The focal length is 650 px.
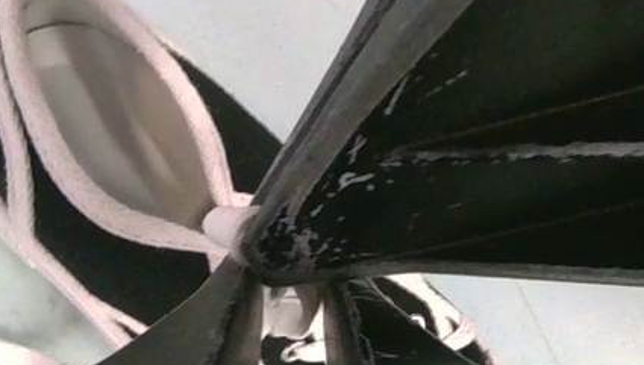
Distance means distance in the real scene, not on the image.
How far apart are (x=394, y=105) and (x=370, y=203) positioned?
1.9 cm

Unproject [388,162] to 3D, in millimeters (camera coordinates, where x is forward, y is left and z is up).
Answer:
(98, -10, 3)

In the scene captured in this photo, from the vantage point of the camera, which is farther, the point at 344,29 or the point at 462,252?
the point at 344,29

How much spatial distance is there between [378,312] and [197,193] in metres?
0.100

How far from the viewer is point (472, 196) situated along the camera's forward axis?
0.335ft

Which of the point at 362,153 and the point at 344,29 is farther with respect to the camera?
the point at 344,29

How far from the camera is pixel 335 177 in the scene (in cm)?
10.0

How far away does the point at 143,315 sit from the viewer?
0.586ft

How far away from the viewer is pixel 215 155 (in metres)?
0.182

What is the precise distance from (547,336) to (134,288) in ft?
0.653

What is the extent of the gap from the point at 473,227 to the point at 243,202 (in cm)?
8.9

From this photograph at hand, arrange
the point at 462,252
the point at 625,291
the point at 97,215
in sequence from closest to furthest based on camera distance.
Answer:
the point at 462,252 < the point at 97,215 < the point at 625,291

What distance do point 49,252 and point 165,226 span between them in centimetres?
3.8

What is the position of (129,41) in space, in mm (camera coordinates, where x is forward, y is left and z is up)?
(176, 53, 38)

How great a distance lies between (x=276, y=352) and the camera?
7.43 inches

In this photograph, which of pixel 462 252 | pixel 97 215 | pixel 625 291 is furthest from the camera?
pixel 625 291

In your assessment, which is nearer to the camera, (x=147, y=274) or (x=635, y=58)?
(x=635, y=58)

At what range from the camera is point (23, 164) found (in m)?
0.163

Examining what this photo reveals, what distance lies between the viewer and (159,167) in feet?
0.647

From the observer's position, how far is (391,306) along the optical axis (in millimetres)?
103

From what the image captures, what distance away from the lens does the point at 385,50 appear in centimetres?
8.3

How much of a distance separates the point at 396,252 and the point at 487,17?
0.144ft

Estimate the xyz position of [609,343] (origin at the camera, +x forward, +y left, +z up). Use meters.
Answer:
(0.310, -0.135, -0.076)
